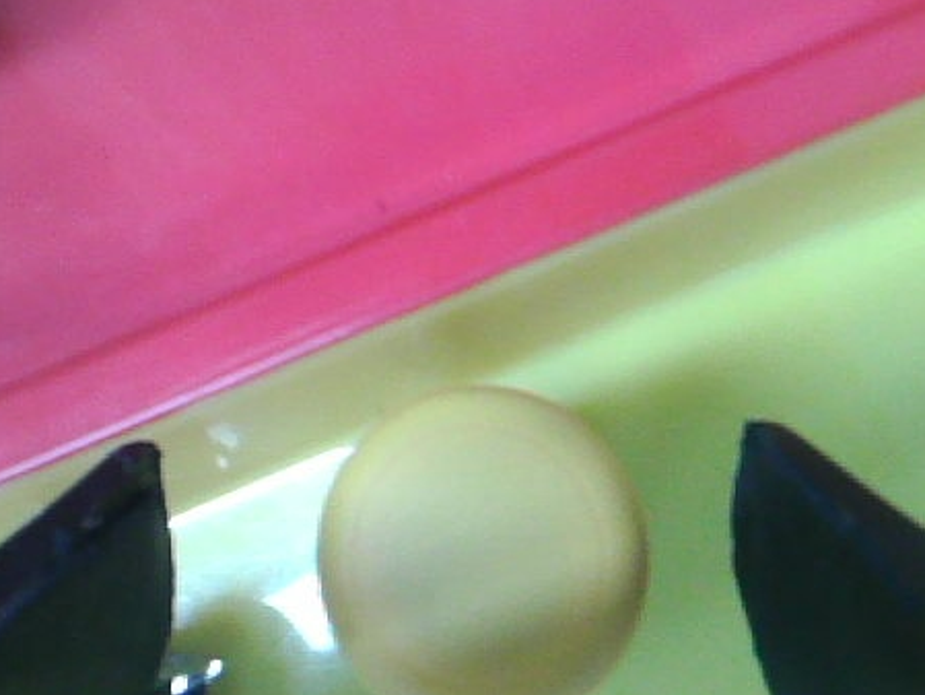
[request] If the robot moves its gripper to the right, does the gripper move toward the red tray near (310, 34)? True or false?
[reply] false
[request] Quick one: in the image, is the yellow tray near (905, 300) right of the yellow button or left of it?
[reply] right
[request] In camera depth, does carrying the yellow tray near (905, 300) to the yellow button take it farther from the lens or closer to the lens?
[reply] closer
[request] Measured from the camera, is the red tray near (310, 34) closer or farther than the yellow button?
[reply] farther
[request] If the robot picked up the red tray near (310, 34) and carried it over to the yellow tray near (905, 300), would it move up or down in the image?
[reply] down
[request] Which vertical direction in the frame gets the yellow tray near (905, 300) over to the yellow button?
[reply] down
